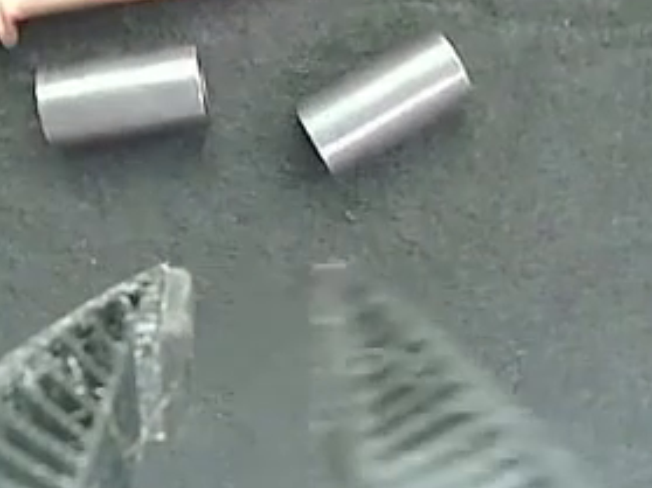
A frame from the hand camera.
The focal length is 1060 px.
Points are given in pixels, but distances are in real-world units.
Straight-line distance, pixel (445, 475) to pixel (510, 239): 5.9 in.
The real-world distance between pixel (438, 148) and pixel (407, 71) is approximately 1.1 in.
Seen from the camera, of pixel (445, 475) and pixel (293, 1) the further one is pixel (293, 1).
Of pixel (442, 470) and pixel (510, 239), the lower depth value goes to pixel (442, 470).
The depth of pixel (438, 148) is 9.5 in.
